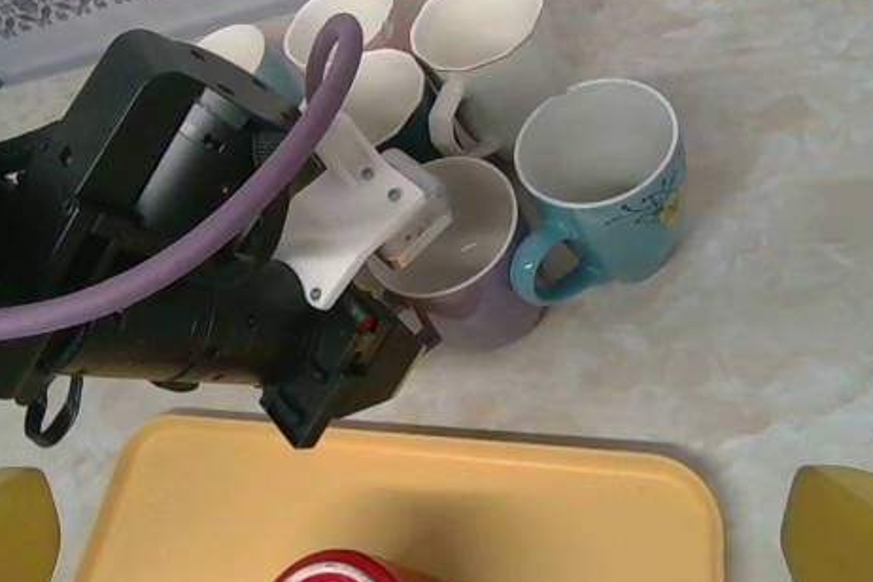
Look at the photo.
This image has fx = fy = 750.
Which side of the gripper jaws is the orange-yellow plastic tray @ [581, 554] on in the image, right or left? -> Right
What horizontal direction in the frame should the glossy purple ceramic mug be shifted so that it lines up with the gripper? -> Left
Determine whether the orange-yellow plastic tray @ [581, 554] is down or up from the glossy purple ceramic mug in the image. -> Down
